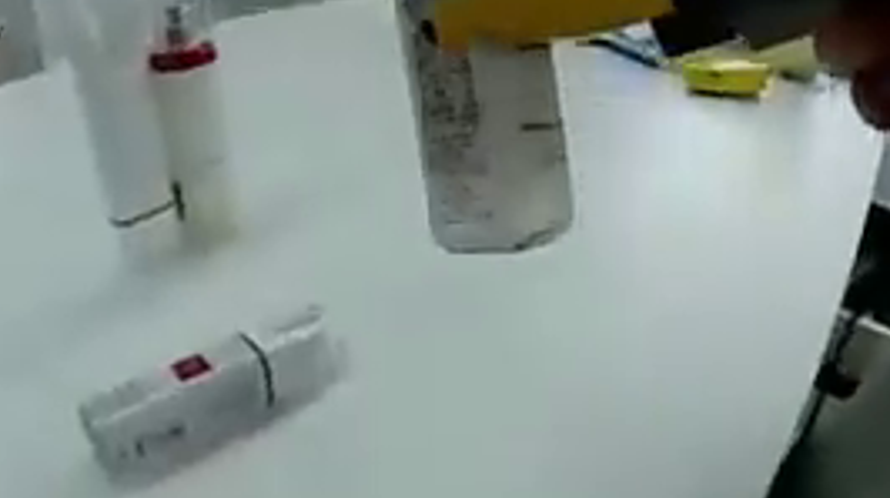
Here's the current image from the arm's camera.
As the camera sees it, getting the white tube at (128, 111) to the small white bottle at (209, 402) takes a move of 6.9 cm to the right, 15.6 cm down and 8.8 cm back.
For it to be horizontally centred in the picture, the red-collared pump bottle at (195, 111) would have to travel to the right.
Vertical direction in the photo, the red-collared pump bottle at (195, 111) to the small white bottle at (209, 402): down.
